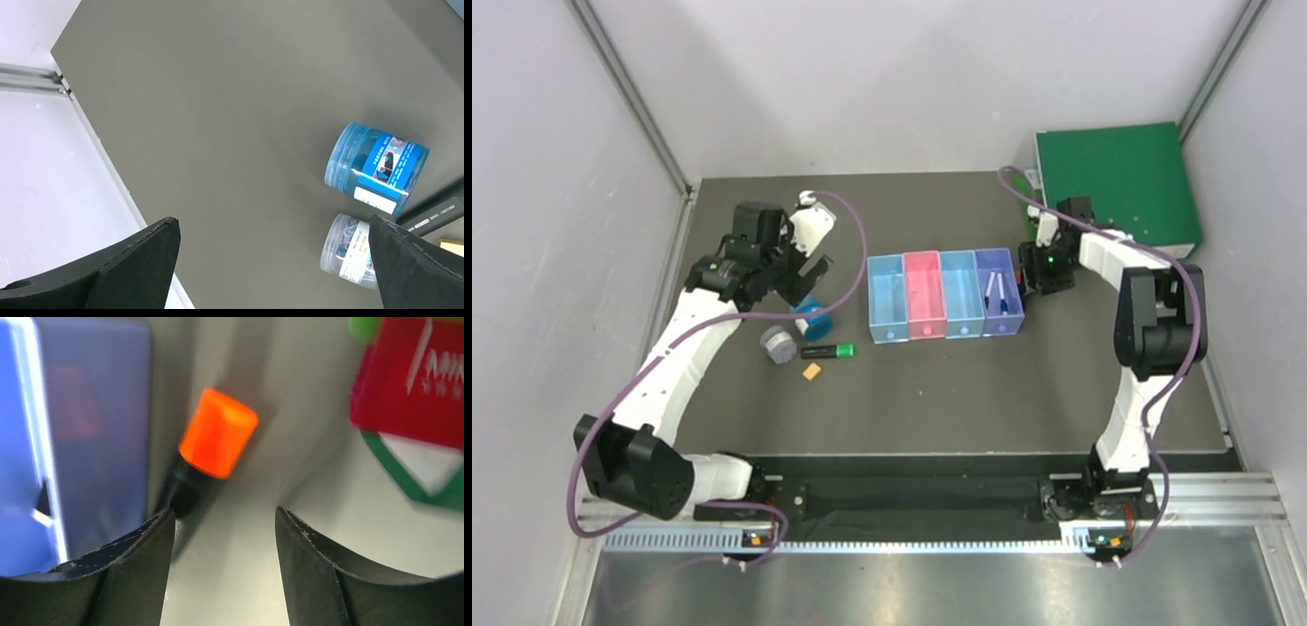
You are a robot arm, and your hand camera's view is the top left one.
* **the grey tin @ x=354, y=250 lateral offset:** right by 7.4 centimeters
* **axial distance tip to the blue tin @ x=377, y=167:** 9.9 centimeters
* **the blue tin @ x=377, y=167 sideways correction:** right by 8.5 centimeters
